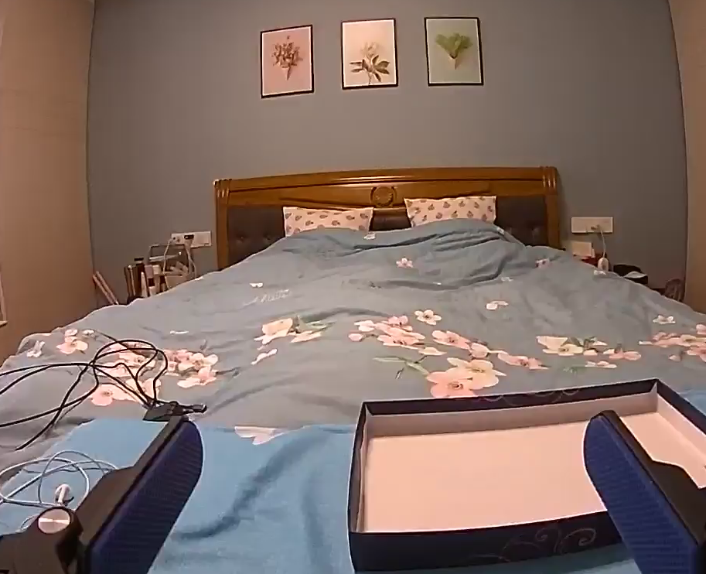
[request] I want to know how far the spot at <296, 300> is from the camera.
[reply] 1.167m
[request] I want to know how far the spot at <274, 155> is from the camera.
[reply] 2.476m
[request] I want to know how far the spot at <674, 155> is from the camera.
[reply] 2.208m
